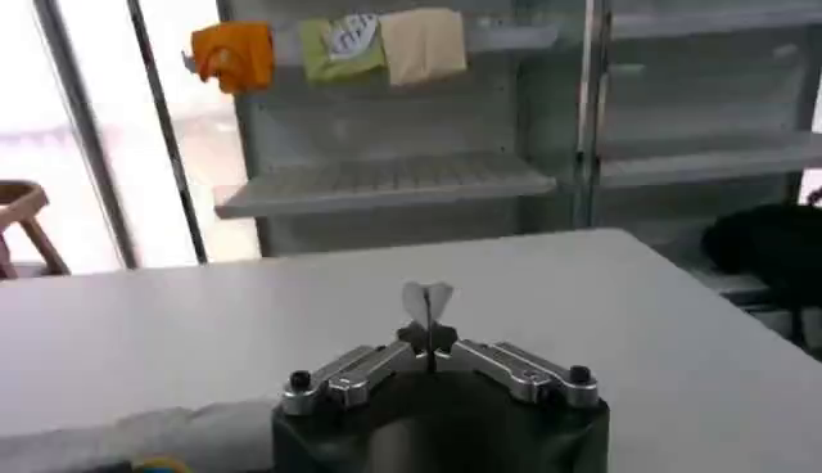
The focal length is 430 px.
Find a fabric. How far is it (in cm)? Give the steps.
Position in the image: (424, 34)
Edges: (385, 51), (464, 39)
Size in the image = √((464 - 385)² + (51 - 39)²) = 80 px
True size ≈ 18.7 cm
Depth = focal length × true size / size in the image = 430 × 18.7 / 80 = 100.5 cm
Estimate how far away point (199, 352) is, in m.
0.397
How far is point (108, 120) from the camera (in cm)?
162.9
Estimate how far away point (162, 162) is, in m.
1.681
